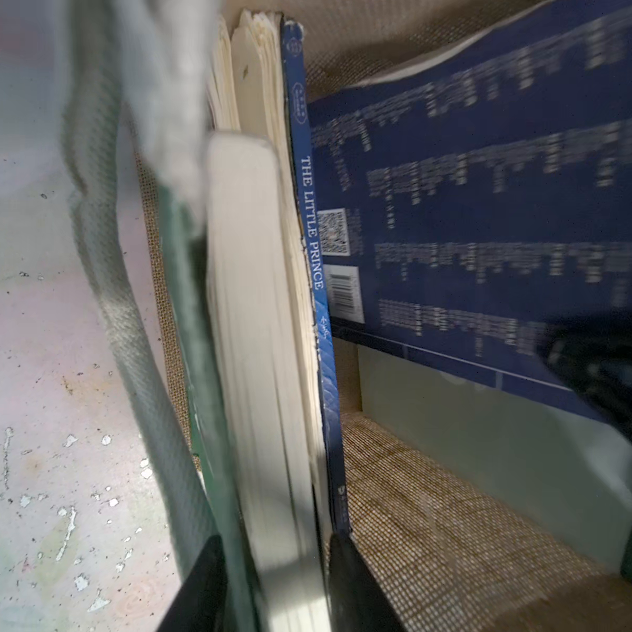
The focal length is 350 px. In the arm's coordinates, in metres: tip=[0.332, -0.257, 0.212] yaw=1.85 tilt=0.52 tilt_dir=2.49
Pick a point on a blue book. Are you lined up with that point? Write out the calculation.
Blue book: pixel (561, 178)
Going straight down, the gripper lands at: (174, 356)
Offset right in the image ≈ 0.075 m
Offset up in the image ≈ 0.087 m
Image right, in the arm's axes = (cos(yaw), sin(yaw)) = (cos(1.85), sin(1.85)) = (-0.276, 0.961)
Image up, in the arm's axes = (-sin(yaw), cos(yaw)) = (-0.961, -0.276)
Move = offset right * image right + offset up * image up = 0.075 * (-0.276, 0.961) + 0.087 * (-0.961, -0.276) = (-0.104, 0.048) m
New position = tip + move = (0.332, -0.257) + (-0.104, 0.048) = (0.228, -0.209) m
Distance to move = sqrt((-0.104)^2 + 0.048^2) = 0.115 m
Lined up (within 0.02 m)? 0.115 >= 0.02, so no
